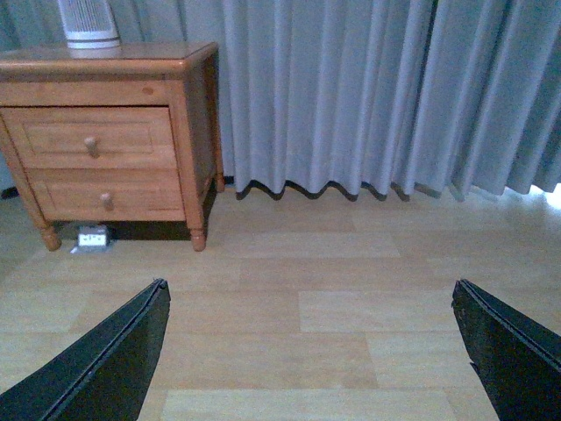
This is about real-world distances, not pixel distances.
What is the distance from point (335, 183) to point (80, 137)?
0.837 meters

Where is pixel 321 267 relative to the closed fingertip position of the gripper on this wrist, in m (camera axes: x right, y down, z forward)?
(0.101, 0.117, 0.835)

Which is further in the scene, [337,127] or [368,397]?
[337,127]

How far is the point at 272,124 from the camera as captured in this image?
3.432ft

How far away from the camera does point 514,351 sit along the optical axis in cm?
7.7

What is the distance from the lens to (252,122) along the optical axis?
41.01 inches

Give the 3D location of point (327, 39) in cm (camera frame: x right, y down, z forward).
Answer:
(12.1, -45.3, 89.9)

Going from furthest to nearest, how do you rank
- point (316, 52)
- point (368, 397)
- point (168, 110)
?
point (316, 52) > point (168, 110) > point (368, 397)

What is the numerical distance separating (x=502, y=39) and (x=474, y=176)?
37.0 centimetres

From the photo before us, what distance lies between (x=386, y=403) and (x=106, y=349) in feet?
2.172

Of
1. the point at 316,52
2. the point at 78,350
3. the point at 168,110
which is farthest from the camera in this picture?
the point at 316,52

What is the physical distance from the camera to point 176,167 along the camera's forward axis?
2.734 feet

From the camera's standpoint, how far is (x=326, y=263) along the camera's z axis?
94.6cm

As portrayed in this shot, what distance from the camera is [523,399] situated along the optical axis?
7.6 centimetres

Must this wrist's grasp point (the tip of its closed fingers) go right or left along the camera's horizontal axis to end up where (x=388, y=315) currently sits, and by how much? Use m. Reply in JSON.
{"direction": "right", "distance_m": 0.238}

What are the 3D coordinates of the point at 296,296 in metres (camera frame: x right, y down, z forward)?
(0.038, 0.197, 0.839)

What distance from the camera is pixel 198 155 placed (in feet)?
2.923

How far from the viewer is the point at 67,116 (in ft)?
2.537

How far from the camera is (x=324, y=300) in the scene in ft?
2.726

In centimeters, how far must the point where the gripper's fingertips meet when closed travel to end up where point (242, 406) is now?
60.3

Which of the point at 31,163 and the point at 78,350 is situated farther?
the point at 31,163

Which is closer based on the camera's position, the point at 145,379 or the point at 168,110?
the point at 145,379

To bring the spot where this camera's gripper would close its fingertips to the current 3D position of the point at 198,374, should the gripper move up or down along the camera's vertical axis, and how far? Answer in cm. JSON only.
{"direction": "down", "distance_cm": 28.3}

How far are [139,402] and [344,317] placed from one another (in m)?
0.745

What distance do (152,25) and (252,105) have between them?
338 mm

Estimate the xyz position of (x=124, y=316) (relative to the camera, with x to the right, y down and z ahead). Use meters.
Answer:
(-0.037, 0.024, 0.082)

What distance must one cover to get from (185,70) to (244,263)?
496mm
